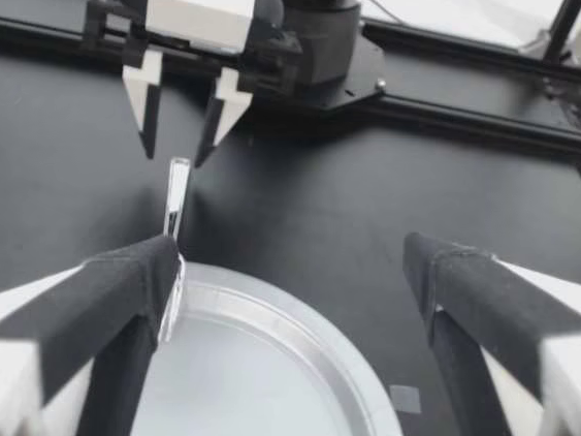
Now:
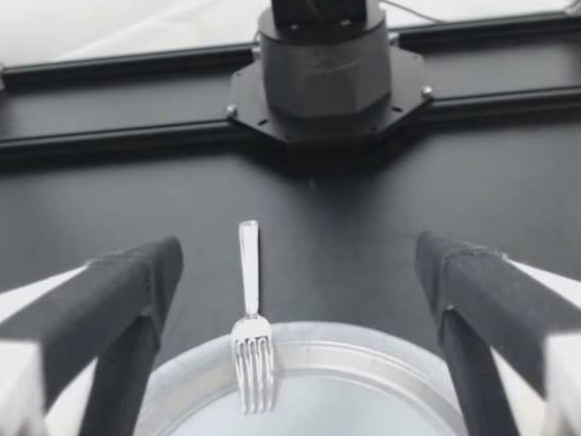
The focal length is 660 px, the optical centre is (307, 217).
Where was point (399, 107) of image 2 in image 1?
[352, 92]
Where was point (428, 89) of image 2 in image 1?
[382, 83]
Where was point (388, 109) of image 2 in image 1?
[341, 90]
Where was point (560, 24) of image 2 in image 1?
[511, 60]
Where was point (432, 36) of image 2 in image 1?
[394, 35]
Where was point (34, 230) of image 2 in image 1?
out of view
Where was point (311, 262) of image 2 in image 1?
[235, 214]
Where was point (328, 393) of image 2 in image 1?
[227, 340]
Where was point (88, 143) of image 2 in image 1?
[29, 35]
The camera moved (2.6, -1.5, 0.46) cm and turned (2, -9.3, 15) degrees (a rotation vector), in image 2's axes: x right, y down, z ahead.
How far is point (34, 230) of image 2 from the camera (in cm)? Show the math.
Same point in image 1: out of view, so can't triangulate
Depth by eye ≈ 56.0 cm
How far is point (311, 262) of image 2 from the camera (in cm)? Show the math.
Same point in image 1: (235, 214)
Lens distortion: small
Without the rotation = (235, 214) rotated by (-2, 9.3, -15) degrees = (346, 242)
Parallax in x = 346 - 311 = 35 px
Pixels from centre = 346 - 307 = 39 px
Depth = (focal length × move right - pixels from centre × move ahead) / parallax = (660 × 2.6 - 39 × 0.46) / 35 = (1716 - 17.94) / 35 = 1698.06 / 35 = 48.5 cm
